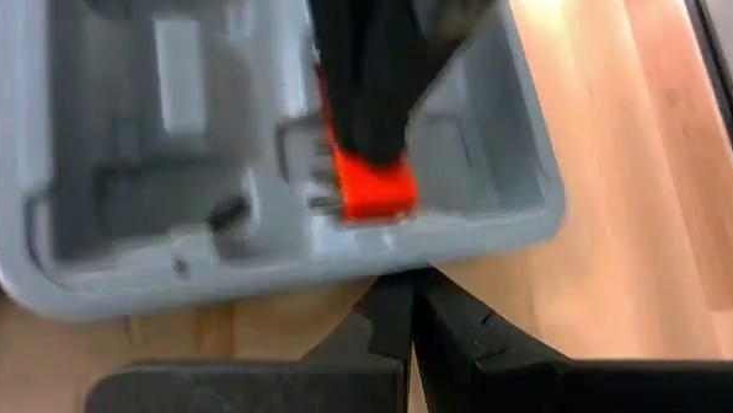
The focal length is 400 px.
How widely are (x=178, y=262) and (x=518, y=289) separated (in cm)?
9.8

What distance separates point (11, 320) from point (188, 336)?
35 millimetres

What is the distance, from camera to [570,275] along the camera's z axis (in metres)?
0.134

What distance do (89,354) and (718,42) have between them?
305 mm

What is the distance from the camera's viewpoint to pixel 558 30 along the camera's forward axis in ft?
0.540

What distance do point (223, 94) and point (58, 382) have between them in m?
0.080

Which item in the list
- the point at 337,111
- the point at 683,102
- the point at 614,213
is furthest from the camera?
the point at 683,102

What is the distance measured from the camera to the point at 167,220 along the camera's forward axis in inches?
4.04

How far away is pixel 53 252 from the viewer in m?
0.083

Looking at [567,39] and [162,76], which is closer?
[162,76]

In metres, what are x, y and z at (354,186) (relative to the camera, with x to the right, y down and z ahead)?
(-0.003, -0.005, 0.101)

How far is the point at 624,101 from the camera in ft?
0.553

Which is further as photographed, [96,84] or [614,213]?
[614,213]

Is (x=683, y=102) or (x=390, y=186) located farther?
(x=683, y=102)

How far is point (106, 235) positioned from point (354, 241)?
60 millimetres

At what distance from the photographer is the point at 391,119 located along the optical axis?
93 mm

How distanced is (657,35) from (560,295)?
151 mm

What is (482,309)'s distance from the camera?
0.074 m

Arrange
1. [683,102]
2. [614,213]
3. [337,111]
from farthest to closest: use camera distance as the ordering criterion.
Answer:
[683,102] > [614,213] > [337,111]

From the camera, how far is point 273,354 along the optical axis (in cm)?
10.3

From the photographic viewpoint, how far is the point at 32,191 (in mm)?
84

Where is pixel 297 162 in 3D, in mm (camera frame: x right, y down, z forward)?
(-20, -12, 113)

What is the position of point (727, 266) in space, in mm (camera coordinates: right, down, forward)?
(154, 25, 166)
